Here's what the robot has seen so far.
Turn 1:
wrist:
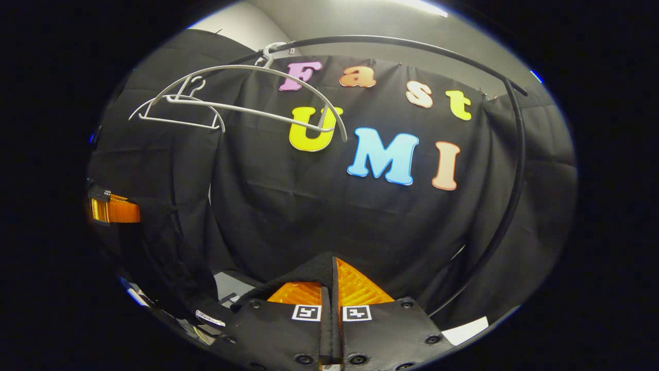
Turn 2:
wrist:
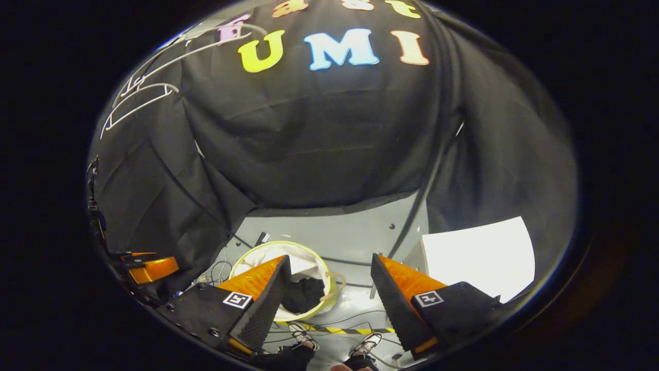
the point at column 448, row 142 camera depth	82.9 centimetres
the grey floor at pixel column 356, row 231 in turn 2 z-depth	106.1 centimetres
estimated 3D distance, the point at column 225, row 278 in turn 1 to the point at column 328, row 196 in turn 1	109.3 centimetres
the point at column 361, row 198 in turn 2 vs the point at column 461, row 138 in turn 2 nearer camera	the point at column 461, row 138 in turn 2
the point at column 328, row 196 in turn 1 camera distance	86.2 centimetres
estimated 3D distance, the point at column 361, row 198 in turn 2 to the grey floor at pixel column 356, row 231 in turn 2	28.8 centimetres
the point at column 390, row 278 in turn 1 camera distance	87.0 centimetres
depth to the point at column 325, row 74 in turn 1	85.2 centimetres
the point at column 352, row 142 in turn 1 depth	83.1 centimetres
